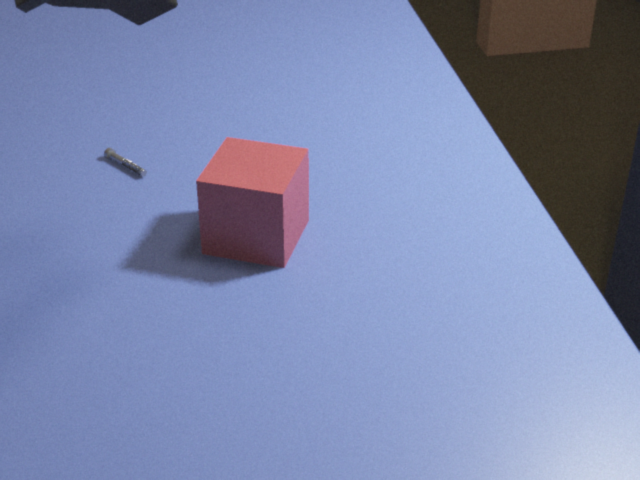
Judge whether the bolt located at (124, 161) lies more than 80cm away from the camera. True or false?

False.

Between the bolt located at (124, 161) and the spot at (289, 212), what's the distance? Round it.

12cm.

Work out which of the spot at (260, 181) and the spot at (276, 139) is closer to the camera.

The spot at (260, 181).

